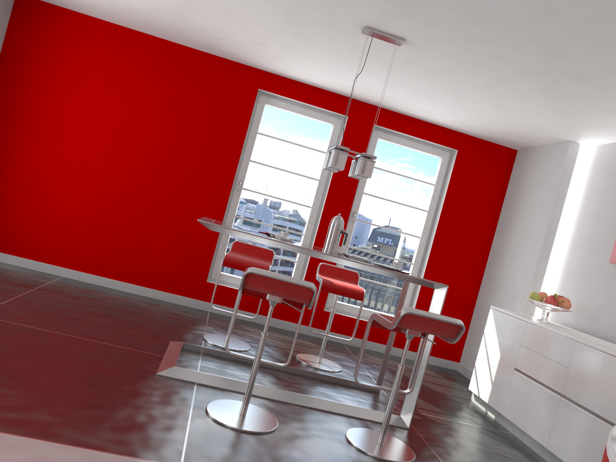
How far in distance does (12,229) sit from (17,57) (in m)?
1.69

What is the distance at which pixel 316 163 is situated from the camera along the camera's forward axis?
19.2 feet

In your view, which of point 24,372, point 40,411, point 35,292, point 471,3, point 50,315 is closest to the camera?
point 40,411

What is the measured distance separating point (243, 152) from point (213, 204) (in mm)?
652

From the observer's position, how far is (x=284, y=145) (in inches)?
228

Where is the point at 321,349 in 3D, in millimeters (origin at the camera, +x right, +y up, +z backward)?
(119, -1036, -4674)

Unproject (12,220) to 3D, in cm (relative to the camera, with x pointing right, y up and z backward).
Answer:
(-294, 10, -530)

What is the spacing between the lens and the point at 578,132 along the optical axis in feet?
15.9

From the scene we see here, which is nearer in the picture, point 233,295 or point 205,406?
point 205,406

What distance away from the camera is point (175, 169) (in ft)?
18.1

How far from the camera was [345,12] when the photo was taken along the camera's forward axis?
362cm

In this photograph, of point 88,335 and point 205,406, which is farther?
point 88,335

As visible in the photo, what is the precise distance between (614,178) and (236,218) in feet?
12.0

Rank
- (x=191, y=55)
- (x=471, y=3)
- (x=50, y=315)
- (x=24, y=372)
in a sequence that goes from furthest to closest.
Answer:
1. (x=191, y=55)
2. (x=50, y=315)
3. (x=471, y=3)
4. (x=24, y=372)

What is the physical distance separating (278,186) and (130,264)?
1750mm

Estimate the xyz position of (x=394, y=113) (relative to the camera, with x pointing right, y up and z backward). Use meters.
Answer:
(0.95, 1.28, -5.84)

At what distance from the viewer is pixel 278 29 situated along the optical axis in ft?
14.0

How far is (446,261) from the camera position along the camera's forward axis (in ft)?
19.7

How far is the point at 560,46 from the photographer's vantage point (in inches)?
128

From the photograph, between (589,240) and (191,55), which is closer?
(589,240)

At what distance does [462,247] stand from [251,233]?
3.35 metres

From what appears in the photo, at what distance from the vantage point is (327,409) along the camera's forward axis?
3.48 meters

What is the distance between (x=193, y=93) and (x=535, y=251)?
378cm
